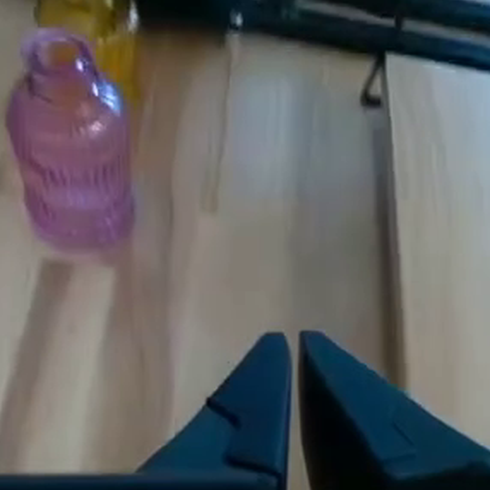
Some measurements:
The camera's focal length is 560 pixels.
Is the width of the ribbed pink vase at (64, 117) under 30 millimeters?

No.

Considering only the image's vertical axis, to reach the ribbed pink vase at (64, 117), which way does the yellow vase at (83, 5) need to move?

Down.

